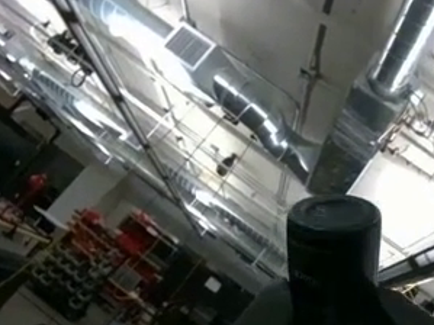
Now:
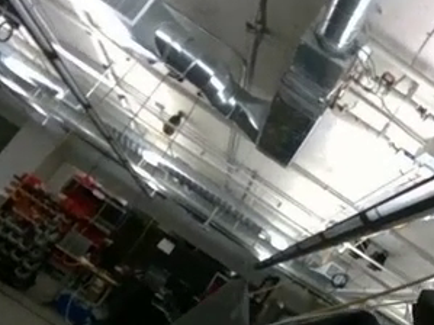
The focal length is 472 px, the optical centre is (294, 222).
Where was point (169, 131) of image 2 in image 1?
[221, 172]
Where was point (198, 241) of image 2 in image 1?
[244, 281]
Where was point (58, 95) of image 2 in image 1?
[122, 136]
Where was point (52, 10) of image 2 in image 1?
[122, 58]
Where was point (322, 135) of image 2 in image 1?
[372, 179]
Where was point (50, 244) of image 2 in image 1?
[102, 277]
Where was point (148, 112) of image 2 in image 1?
[203, 153]
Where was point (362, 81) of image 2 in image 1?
[414, 125]
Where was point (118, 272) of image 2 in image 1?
[165, 307]
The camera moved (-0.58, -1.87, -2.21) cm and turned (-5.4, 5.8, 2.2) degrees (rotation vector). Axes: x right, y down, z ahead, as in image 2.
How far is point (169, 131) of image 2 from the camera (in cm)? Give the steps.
Same point in image 1: (221, 172)
Lens distortion: small
Corrected for the turn = (221, 172) rotated by (5.4, -5.8, -2.2) degrees = (167, 129)
Disparity in x = 167 - 169 = -2 px, too small to triangulate
Depth by eye ≈ 501.7 cm
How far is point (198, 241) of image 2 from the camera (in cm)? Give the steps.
Same point in image 1: (244, 281)
Lens distortion: small
Corrected for the turn = (244, 281) rotated by (5.4, -5.8, -2.2) degrees = (197, 240)
Disparity in x = 197 - 198 = -1 px, too small to triangulate
Depth by eye ≈ 550.2 cm
